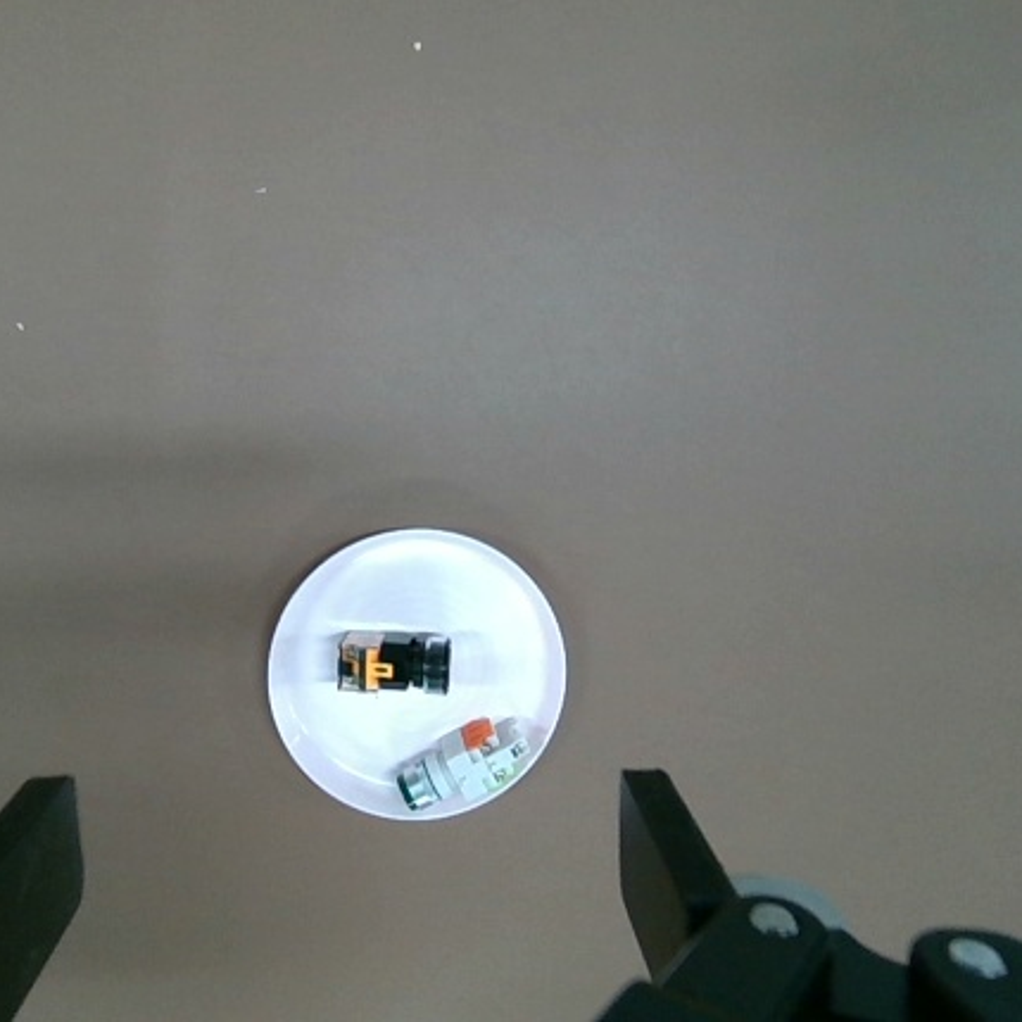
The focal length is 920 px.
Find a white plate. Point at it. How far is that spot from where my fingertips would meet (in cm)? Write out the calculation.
Where the fingertips would meet: pixel (348, 790), depth ≈ 16.4 cm
White plate: pixel (400, 581), depth ≈ 57.5 cm
Ahead = object depth - fingertip depth = 57.5 - 16.4 = 41.1 cm
Right of the fingertips ≈ 0.5 cm
Down from the fingertips ≈ 1.9 cm
Total distance = sqrt(ahead^2 + right^2 + down^2) = sqrt(41.1^2 + 0.5^2 + 1.9^2) = 41.1 cm
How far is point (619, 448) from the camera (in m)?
0.581
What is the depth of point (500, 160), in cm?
56.5
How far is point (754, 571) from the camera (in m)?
0.592
